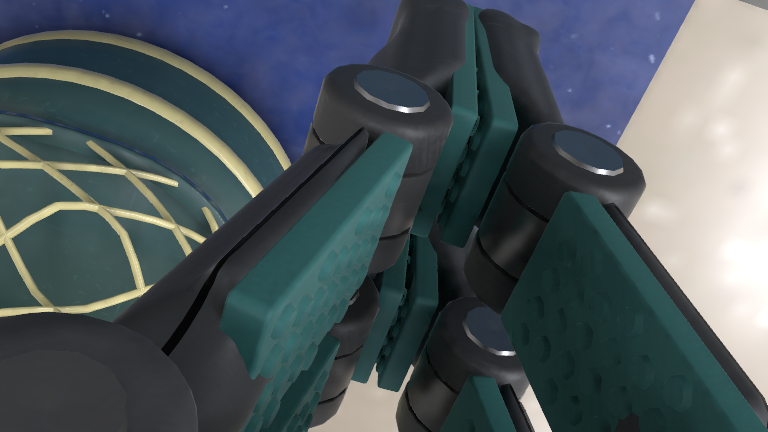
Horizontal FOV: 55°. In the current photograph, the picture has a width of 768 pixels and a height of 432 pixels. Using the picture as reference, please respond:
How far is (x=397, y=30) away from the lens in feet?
0.392

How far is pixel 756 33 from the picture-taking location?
906 millimetres

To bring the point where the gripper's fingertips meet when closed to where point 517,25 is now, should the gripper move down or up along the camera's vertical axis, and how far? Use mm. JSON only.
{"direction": "up", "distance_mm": 23}

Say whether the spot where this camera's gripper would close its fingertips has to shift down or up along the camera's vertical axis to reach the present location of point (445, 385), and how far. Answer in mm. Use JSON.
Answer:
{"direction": "down", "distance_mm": 32}

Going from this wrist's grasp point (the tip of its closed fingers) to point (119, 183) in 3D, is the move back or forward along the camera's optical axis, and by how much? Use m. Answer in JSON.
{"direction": "forward", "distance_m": 0.698}

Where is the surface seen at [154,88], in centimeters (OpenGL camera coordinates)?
(-27.3, 15.2, -87.4)

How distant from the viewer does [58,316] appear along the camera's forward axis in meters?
0.044

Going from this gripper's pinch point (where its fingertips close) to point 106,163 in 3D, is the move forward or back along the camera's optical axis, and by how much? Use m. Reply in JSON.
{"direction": "forward", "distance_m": 0.685}

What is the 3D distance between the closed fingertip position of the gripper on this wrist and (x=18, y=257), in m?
0.672

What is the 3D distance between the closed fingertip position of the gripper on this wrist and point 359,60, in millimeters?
854

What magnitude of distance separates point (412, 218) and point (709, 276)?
3.702 ft

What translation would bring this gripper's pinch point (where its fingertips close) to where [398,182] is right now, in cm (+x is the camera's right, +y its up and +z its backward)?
(-0.6, -0.5, 5.4)

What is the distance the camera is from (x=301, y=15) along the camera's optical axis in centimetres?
93.3

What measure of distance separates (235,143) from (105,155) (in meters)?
0.173

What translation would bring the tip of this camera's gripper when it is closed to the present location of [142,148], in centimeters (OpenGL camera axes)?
(-27.9, 6.7, -69.7)

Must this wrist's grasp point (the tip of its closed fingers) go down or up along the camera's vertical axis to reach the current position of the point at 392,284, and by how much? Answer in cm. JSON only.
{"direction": "down", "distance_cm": 1.9}

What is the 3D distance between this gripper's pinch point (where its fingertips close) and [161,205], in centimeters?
68.3

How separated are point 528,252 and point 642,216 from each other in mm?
1033

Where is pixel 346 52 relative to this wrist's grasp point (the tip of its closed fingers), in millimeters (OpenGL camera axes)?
(-56, 204, -826)

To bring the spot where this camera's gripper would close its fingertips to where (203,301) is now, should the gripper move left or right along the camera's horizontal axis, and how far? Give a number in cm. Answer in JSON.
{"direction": "left", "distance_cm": 2.0}
